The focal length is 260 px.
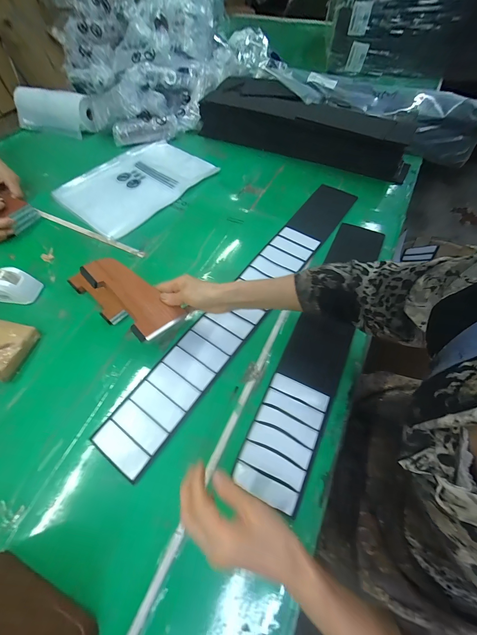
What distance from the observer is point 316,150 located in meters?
0.700

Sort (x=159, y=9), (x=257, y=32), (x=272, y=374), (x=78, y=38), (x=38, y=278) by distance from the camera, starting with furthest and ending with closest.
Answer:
1. (x=257, y=32)
2. (x=78, y=38)
3. (x=159, y=9)
4. (x=38, y=278)
5. (x=272, y=374)

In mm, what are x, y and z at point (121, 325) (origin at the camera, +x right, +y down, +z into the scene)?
(-215, 14, 474)

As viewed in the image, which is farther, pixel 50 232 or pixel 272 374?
pixel 50 232

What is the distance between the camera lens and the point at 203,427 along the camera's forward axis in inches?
15.32

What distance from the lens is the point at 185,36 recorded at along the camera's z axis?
0.818m

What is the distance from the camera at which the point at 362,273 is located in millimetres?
342

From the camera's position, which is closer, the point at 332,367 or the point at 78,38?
the point at 332,367

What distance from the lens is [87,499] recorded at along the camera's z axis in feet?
1.129

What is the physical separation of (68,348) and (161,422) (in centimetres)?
22.5

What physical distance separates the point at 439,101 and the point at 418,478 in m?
0.916

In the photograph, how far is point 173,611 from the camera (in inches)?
11.47

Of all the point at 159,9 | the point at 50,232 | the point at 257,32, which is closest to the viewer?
the point at 50,232

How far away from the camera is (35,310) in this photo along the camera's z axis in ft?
1.678

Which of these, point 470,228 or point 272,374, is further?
point 470,228

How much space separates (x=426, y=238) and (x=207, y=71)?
87.8cm

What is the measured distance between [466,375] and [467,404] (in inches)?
1.14

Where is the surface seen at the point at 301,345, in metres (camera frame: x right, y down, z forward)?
(0.107, 0.047, 0.440)

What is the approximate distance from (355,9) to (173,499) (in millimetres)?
1434

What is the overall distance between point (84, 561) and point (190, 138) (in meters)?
1.009

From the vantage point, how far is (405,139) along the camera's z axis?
613mm

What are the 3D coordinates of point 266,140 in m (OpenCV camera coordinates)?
(0.084, -0.526, 0.767)

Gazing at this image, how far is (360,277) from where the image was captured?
0.341 m
